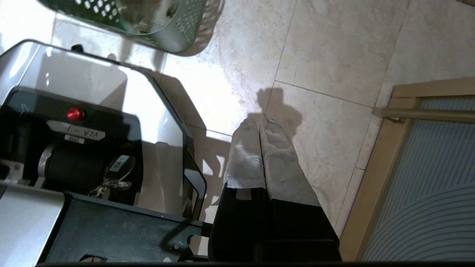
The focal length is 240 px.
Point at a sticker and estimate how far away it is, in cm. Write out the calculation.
Pixel: (71, 138)
Opposite edges: (64, 136), (84, 141)
Size in the image = sqrt((84 - 64)^2 + (141 - 136)^2) = 21 px
True size ≈ 4.1 cm
Distance from the camera = focal length * true size / size in the image = 240 * 4.1 / 21 = 46.9 cm
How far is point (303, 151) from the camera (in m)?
0.783
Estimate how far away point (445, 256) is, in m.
0.487
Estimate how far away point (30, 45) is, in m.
0.466
